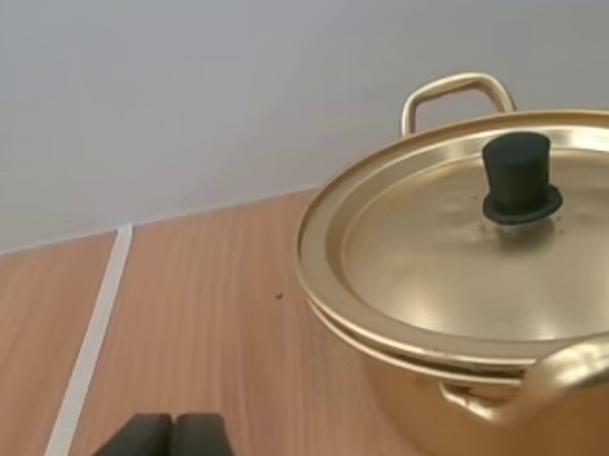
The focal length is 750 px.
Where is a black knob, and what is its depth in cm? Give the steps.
Position in the image: (516, 178)
Edges: (520, 132), (523, 223)
Apparent size = √((523 - 520)² + (223 - 132)²) = 91 px
Real size ≈ 3.2 cm
Distance = focal length × real size / apparent size = 750 × 3.2 / 91 = 26.4 cm
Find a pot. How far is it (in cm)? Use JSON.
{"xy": [535, 392], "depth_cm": 19.6}
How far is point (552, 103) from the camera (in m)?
0.46
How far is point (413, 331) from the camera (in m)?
0.23
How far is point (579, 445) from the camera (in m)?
0.24
